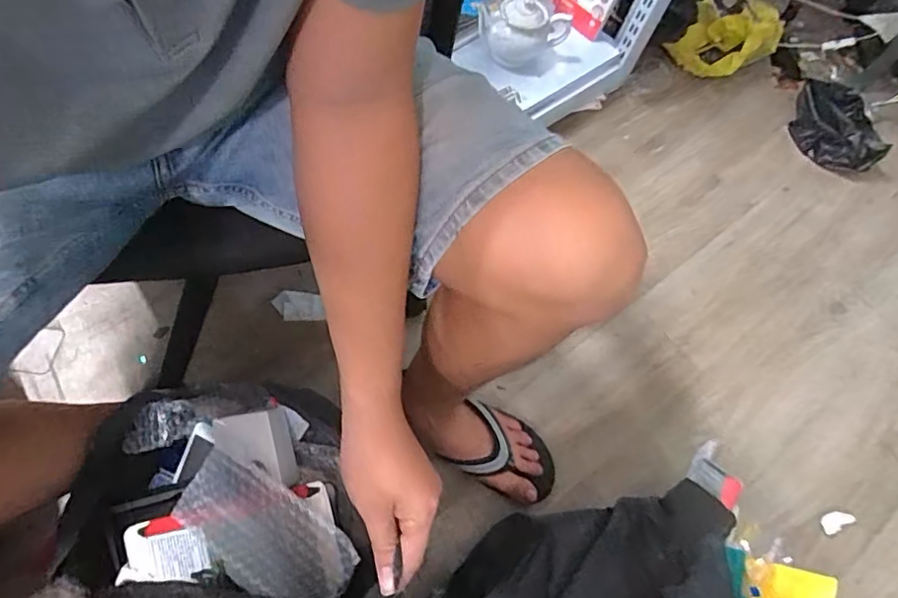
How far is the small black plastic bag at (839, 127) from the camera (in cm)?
114.0
